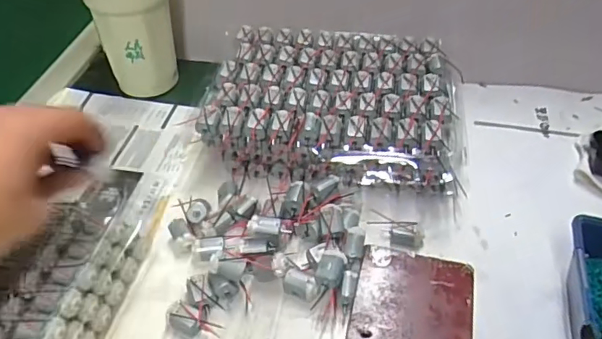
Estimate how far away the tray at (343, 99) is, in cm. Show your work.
Edge pixels: (203, 96), (458, 120)
Physical size ≈ 26.0 cm
Apparent size = sqrt((458 - 203)^2 + (120 - 96)^2) = 256 px
Focal length ≈ 520 px
Distance = focal length * physical size / apparent size = 520 * 26.0 / 256 = 52.8 cm
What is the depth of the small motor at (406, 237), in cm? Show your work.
Edge pixels: (389, 237), (423, 237)
Physical size ≈ 3.0 cm
Apparent size = 423 - 389 = 34 px
Distance = focal length * physical size / apparent size = 520 * 3.0 / 34 = 45.9 cm
